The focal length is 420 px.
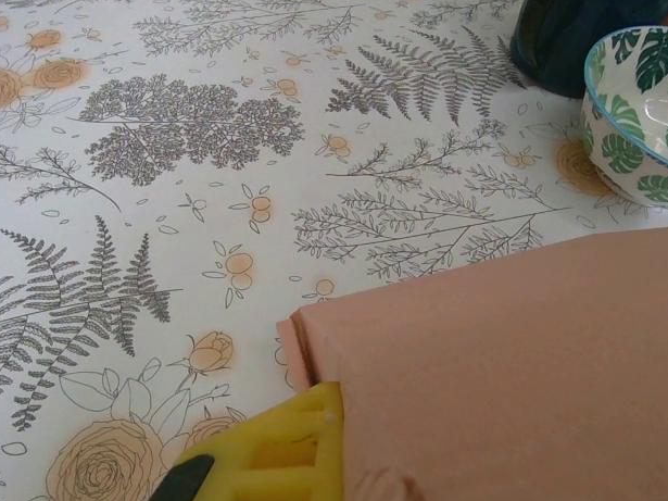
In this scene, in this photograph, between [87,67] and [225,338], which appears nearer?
[225,338]

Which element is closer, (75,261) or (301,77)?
(75,261)

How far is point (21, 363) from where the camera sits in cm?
17.6

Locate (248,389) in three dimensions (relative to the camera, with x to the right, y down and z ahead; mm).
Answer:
(-36, 58, 176)

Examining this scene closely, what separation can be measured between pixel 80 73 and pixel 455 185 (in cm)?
24.4

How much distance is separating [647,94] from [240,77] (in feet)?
0.839

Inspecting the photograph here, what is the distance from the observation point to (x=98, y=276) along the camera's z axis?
0.198m

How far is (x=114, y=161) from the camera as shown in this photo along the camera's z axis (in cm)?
23.3

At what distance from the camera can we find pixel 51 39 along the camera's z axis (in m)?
0.284

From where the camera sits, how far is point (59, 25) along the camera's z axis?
292mm

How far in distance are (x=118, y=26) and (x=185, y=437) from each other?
0.280 metres

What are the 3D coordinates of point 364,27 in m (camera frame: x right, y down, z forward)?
(0.023, -0.166, 0.313)

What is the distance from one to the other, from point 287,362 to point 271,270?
47 millimetres

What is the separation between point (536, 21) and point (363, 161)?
0.126m

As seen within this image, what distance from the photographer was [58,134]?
241 millimetres

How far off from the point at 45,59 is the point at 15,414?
0.737ft

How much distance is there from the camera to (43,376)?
0.569ft

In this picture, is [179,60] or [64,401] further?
[179,60]

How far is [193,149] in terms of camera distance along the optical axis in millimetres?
241

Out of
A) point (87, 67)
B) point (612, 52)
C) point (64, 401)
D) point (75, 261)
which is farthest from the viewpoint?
point (87, 67)

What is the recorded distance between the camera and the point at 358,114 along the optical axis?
0.264m

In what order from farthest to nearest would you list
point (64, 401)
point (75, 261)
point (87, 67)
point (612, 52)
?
point (87, 67) > point (612, 52) > point (75, 261) > point (64, 401)

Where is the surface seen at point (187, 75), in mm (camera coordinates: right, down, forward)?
(-95, -113, 273)
